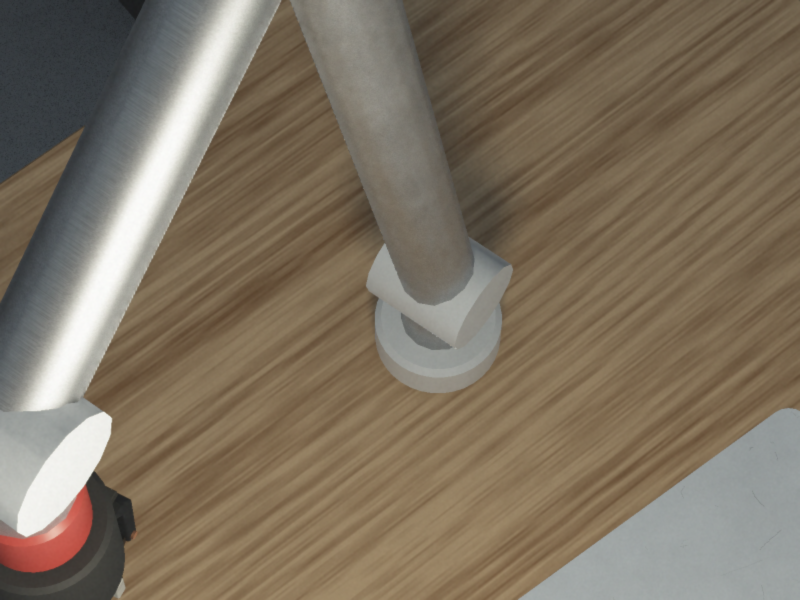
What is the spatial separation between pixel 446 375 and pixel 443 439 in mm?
44

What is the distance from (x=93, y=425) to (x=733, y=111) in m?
0.767

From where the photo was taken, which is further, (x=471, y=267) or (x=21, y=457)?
(x=471, y=267)

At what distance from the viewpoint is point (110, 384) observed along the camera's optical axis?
1.633m

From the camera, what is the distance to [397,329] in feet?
5.281

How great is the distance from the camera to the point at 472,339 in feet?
5.272

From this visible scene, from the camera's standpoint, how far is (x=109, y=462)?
5.288 ft

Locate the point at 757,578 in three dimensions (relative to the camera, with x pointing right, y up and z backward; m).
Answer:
(0.220, -0.172, -1.580)

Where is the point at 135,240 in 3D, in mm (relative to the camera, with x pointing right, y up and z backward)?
(-104, 23, -1009)

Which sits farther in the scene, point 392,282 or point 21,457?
point 392,282

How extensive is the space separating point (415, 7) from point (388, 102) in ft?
1.844

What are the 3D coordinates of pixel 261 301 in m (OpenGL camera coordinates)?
(-0.089, -0.001, -1.655)

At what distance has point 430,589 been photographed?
1.578m

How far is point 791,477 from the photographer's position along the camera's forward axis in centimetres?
160.7

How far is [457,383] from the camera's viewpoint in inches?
63.60

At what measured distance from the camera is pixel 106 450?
1615 mm

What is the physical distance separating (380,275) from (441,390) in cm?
11.4

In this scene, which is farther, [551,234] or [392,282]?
[551,234]

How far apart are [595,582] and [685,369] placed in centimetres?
15.4

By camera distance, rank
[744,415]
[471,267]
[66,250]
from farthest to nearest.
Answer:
[744,415] → [471,267] → [66,250]

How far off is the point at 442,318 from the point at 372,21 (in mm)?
454

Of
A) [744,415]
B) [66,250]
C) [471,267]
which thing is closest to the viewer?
[66,250]

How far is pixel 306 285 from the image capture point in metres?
1.660
